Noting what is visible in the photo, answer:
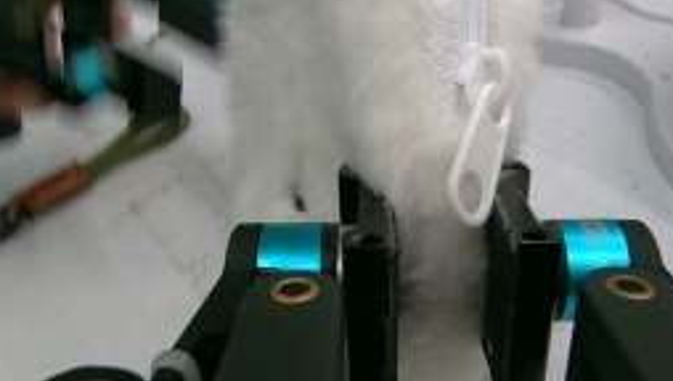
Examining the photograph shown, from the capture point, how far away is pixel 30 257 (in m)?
0.29

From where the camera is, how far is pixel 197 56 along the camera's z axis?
0.42 meters

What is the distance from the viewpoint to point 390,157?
0.11m

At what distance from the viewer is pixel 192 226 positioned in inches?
10.97

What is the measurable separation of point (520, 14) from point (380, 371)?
7.9 cm

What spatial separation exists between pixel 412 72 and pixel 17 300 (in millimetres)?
236

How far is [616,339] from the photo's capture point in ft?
0.20

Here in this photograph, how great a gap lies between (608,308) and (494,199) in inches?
1.49

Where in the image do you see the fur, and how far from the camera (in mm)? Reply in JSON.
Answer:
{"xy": [380, 46], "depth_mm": 112}

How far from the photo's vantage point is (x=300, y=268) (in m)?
0.09

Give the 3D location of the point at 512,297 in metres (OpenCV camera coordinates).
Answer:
(0.028, 0.017, 0.087)

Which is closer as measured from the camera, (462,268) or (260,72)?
(462,268)

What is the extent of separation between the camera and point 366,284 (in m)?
0.09

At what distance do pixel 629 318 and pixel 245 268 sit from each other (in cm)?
5.5

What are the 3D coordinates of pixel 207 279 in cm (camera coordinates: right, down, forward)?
(-5.4, 3.8, 24.8)

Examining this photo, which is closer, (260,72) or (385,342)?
(385,342)

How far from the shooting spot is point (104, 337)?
0.781 feet

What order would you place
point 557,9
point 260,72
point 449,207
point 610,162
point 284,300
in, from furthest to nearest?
point 557,9 → point 610,162 → point 260,72 → point 449,207 → point 284,300
